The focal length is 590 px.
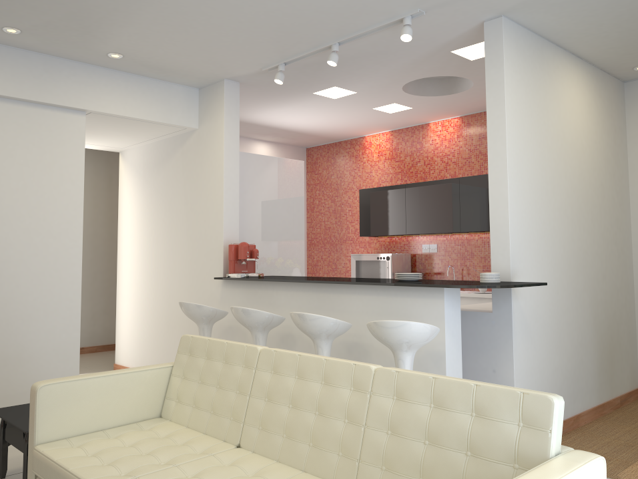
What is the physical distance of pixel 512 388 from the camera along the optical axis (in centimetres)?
211

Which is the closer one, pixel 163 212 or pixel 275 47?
pixel 275 47

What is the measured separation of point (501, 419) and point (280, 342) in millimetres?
3223

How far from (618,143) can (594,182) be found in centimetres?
78

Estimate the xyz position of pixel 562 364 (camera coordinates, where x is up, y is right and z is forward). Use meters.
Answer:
(-1.00, 1.96, 4.82)

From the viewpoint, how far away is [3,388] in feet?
16.2

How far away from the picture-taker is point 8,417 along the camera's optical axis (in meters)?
3.67

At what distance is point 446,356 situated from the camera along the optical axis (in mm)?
3955

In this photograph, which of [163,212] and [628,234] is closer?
[628,234]

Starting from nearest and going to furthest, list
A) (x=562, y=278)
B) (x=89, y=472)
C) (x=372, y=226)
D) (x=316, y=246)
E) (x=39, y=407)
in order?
1. (x=89, y=472)
2. (x=39, y=407)
3. (x=562, y=278)
4. (x=372, y=226)
5. (x=316, y=246)

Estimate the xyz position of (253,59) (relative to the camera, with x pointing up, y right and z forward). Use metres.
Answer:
(1.64, -0.60, 5.29)

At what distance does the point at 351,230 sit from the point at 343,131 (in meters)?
1.46

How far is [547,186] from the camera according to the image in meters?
4.76

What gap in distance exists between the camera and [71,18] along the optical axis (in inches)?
171

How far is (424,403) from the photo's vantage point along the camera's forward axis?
7.65 feet

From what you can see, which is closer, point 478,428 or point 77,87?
point 478,428

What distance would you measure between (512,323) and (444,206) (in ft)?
10.2

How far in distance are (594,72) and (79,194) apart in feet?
16.2

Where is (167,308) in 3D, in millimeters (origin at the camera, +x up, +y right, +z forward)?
(-756, -1669, 6545)

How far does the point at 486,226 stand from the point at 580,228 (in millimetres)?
1690

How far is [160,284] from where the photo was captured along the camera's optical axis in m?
6.68

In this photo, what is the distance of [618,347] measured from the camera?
565 centimetres

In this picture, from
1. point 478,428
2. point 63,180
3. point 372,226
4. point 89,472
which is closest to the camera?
point 478,428
